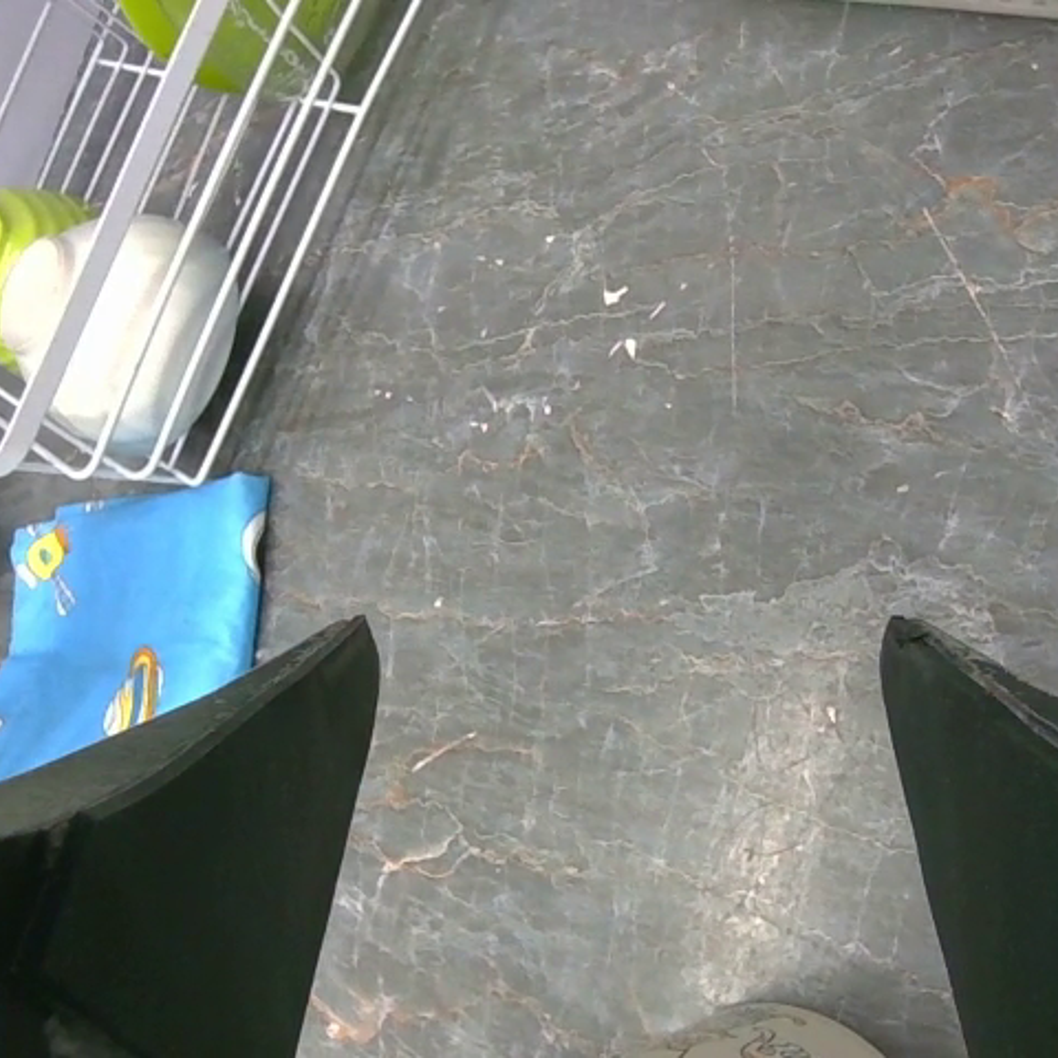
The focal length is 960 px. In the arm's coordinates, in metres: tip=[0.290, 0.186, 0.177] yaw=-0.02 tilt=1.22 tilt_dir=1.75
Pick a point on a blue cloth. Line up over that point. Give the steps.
Blue cloth: pixel (137, 567)
Going straight down, the gripper lands at: (894, 721)
Gap right in the image ≈ -0.361 m
Gap up in the image ≈ 0.089 m
Image right, in the arm's axes = (cos(yaw), sin(yaw)) = (cos(-0.02), sin(-0.02)) = (1.000, -0.020)
Image up, in the arm's axes = (-sin(yaw), cos(yaw)) = (0.020, 1.000)
Move = gap right × image right + gap up × image up = -0.361 × (1.000, -0.020) + 0.089 × (0.020, 1.000) = (-0.359, 0.096) m
Target = tip + move = (0.290, 0.186) + (-0.359, 0.096) = (-0.069, 0.282) m
Length of the move = √((-0.359)² + 0.096²) = 0.372 m
Lined up already (within 0.02 m)? 0.372 ≥ 0.02, so no
